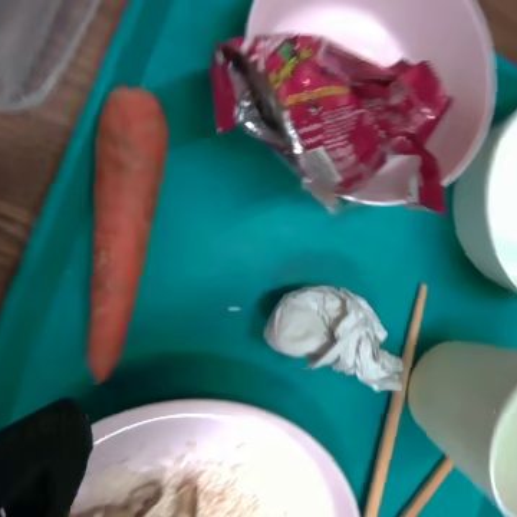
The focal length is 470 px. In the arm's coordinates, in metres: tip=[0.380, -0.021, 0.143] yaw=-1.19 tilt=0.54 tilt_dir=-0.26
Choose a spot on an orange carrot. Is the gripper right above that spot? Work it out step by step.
Orange carrot: at (125, 229)
Where the gripper would land: (213, 318)
Gap right in the picture ≈ -0.040 m
Gap up in the picture ≈ 0.043 m
Picture right, in the arm's axes = (cos(yaw), sin(yaw)) = (cos(-1.19), sin(-1.19)) = (0.372, -0.928)
Picture up, in the arm's axes = (-sin(yaw), cos(yaw)) = (0.928, 0.372)
Move = gap right × picture right + gap up × picture up = -0.040 × (0.372, -0.928) + 0.043 × (0.928, 0.372) = (0.025, 0.053) m
Target = tip + move = (0.380, -0.021) + (0.025, 0.053) = (0.405, 0.032) m
Distance to move = √(0.025² + 0.053²) = 0.059 m
Lined up (within 0.02 m)? 0.059 ≥ 0.02, so no
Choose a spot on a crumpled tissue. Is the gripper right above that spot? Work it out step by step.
Crumpled tissue: at (333, 329)
Where the gripper would land: (213, 318)
Gap right in the picture ≈ 0.053 m
Gap up in the picture ≈ -0.003 m
Picture right, in the arm's axes = (cos(yaw), sin(yaw)) = (cos(-1.19), sin(-1.19)) = (0.372, -0.928)
Picture up, in the arm's axes = (-sin(yaw), cos(yaw)) = (0.928, 0.372)
Move = gap right × picture right + gap up × picture up = 0.053 × (0.372, -0.928) + (-0.003) × (0.928, 0.372) = (0.017, -0.050) m
Target = tip + move = (0.380, -0.021) + (0.017, -0.050) = (0.397, -0.071) m
Distance to move = √(0.017² + (-0.050)²) = 0.053 m
Lined up (within 0.02 m)? 0.053 ≥ 0.02, so no
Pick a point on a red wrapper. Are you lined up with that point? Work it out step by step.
Red wrapper: at (333, 106)
Where the gripper would land: (213, 318)
Gap right in the picture ≈ 0.041 m
Gap up in the picture ≈ 0.095 m
Picture right, in the arm's axes = (cos(yaw), sin(yaw)) = (cos(-1.19), sin(-1.19)) = (0.372, -0.928)
Picture up, in the arm's axes = (-sin(yaw), cos(yaw)) = (0.928, 0.372)
Move = gap right × picture right + gap up × picture up = 0.041 × (0.372, -0.928) + 0.095 × (0.928, 0.372) = (0.103, -0.003) m
Target = tip + move = (0.380, -0.021) + (0.103, -0.003) = (0.483, -0.024) m
Distance to move = √(0.103² + (-0.003)²) = 0.103 m
Lined up (within 0.02 m)? 0.103 ≥ 0.02, so no
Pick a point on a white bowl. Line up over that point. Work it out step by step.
White bowl: at (463, 58)
Where the gripper would land: (213, 318)
Gap right in the picture ≈ 0.106 m
Gap up in the picture ≈ 0.125 m
Picture right, in the arm's axes = (cos(yaw), sin(yaw)) = (cos(-1.19), sin(-1.19)) = (0.372, -0.928)
Picture up, in the arm's axes = (-sin(yaw), cos(yaw)) = (0.928, 0.372)
Move = gap right × picture right + gap up × picture up = 0.106 × (0.372, -0.928) + 0.125 × (0.928, 0.372) = (0.155, -0.052) m
Target = tip + move = (0.380, -0.021) + (0.155, -0.052) = (0.535, -0.073) m
Distance to move = √(0.155² + (-0.052)²) = 0.163 m
Lined up before moving (within 0.02 m)? 0.163 ≥ 0.02, so no
